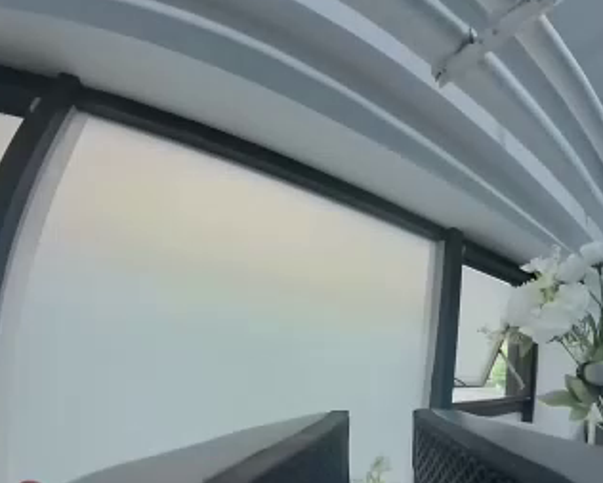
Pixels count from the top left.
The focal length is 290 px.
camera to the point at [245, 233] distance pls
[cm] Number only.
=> 99.1
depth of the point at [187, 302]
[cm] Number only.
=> 88.3
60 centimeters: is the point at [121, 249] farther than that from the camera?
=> yes
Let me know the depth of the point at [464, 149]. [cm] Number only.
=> 98.6
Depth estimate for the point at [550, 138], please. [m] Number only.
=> 0.778
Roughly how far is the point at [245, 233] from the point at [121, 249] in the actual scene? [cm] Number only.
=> 38.8
